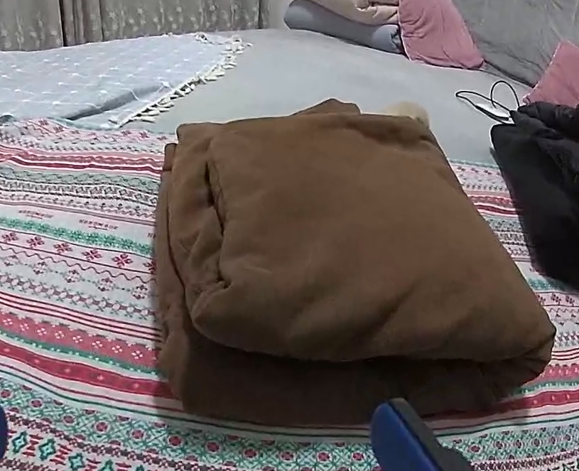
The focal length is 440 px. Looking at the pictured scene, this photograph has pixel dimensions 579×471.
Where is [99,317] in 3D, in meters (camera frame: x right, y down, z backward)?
(-0.133, 0.058, -0.282)

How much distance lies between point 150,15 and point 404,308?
2.416 meters

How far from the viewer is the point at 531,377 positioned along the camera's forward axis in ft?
0.898

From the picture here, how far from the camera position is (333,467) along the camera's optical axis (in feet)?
0.725

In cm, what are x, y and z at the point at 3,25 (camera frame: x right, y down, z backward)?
(-129.1, -107.5, -159.8)

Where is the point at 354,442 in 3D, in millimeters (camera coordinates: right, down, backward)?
(44, 121, -238)

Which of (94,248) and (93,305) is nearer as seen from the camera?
(93,305)

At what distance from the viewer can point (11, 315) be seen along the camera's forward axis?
0.853ft

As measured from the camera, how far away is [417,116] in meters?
0.507

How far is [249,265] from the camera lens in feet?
0.748

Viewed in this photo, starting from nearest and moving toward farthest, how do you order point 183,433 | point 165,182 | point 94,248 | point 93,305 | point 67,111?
point 183,433 < point 93,305 < point 94,248 < point 165,182 < point 67,111

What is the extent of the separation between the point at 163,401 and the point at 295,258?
4.53 inches

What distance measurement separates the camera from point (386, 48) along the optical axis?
1.585 meters

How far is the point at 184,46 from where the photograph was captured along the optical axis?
120.2cm

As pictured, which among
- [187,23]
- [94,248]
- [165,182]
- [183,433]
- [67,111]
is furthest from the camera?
[187,23]

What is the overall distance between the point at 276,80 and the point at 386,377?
0.814 m

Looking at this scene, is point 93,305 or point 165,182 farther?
point 165,182

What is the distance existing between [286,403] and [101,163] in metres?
0.387

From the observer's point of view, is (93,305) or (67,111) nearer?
(93,305)

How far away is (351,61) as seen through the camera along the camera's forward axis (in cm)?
127.8

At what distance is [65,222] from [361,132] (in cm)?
29.5

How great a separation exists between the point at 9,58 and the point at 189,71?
1.961 feet

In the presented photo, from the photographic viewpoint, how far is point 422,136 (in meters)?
0.457
